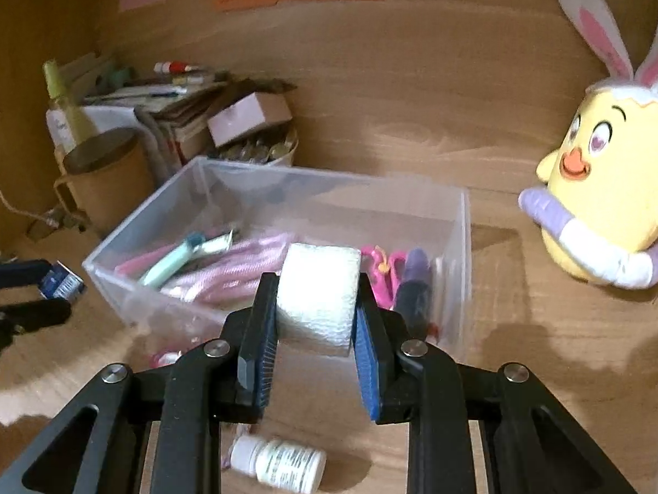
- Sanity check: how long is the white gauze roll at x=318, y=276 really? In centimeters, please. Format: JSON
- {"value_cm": 3.4}
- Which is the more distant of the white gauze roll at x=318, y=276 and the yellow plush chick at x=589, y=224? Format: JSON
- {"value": "yellow plush chick"}
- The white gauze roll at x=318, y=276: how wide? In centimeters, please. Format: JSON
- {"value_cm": 2.4}
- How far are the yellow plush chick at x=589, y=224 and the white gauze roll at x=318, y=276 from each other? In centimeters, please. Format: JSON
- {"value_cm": 22.3}
